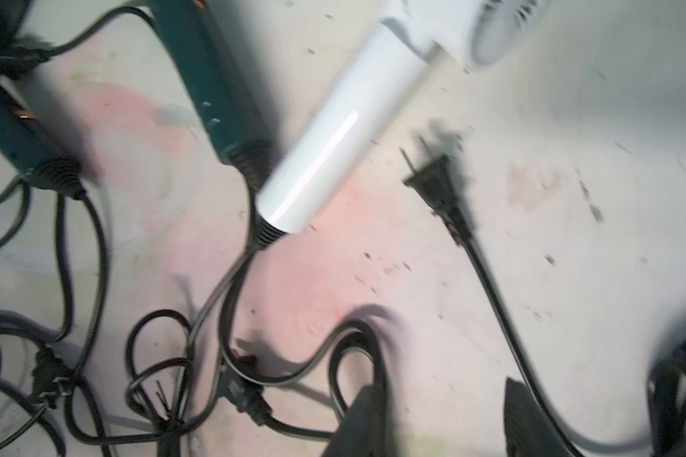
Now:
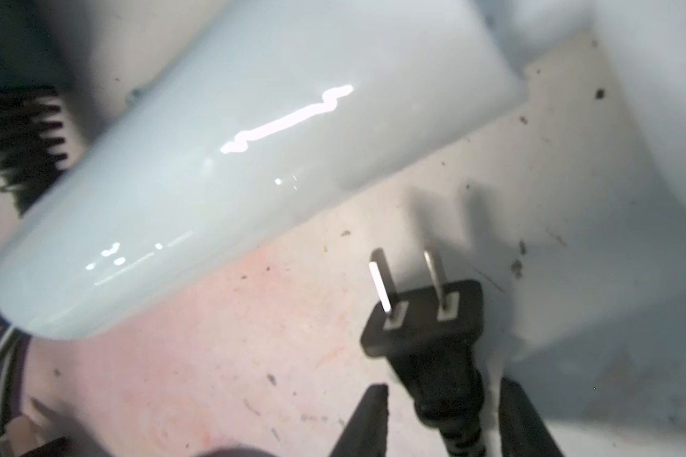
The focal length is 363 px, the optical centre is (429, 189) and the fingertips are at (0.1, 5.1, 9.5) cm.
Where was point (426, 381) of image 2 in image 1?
[430, 194]
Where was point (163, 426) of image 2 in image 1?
[313, 318]
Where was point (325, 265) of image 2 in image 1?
[384, 180]
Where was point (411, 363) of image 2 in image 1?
[424, 186]
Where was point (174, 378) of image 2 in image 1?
[318, 281]
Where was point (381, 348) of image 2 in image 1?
[409, 182]
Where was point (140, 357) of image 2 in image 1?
[300, 276]
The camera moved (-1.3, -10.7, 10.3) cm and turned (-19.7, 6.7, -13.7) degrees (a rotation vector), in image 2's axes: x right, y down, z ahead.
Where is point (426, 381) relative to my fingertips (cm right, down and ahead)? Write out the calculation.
In image 1: (430, 194)
Lens distortion: small
With the camera's turn undone = (430, 194) rotated by (19.7, -6.7, 13.7) degrees = (401, 60)
Shift in y = 60 - 381 = -321 px
Pixels from centre = 60 - 189 = -129 px
Depth = (focal length · move down - pixels from centre · move ahead) / shift = (363 · (-10.7) - (-129) · 10.3) / (-321) = (-3884.1 - (-1328.7)) / (-321) = -2555.4 / (-321) = 8.0 cm
Right of the camera ≈ -0.1 cm
Down from the camera ≈ 3.9 cm
From the fingertips = (right, down, depth) - fingertips = (-0.1, 3.9, 8.0) - (0.1, 5.1, 9.5) = (-0.2, -1.2, -1.5) cm
Would the fingertips close on that exact spot? maybe
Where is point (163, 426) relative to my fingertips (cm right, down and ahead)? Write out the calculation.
In image 1: (313, 318)
Lens distortion: small
With the camera's turn undone = (313, 318) rotated by (19.7, -6.7, 13.7) degrees = (258, 156)
Shift in y = 156 - 426 = -270 px
Pixels from centre = 156 - 189 = -33 px
Depth = (focal length · move down - pixels from centre · move ahead) / shift = (363 · (-10.7) - (-33) · 10.3) / (-270) = (-3884.1 - (-339.9)) / (-270) = -3544.2 / (-270) = 13.1 cm
Right of the camera ≈ -9.7 cm
Down from the camera ≈ 8.0 cm
From the fingertips = (right, down, depth) - fingertips = (-9.7, 8.0, 13.1) - (0.1, 5.1, 9.5) = (-9.8, 2.9, 3.6) cm
Would the fingertips close on that exact spot? no
